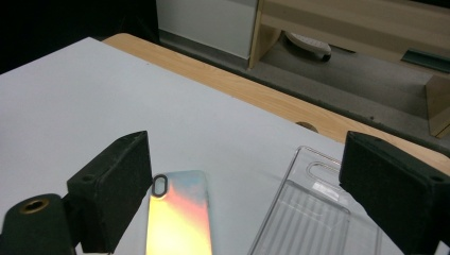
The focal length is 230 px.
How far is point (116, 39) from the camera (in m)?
0.61
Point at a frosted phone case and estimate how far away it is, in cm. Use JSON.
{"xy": [178, 236], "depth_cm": 26.5}
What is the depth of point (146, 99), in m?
0.43
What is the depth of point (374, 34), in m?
1.15
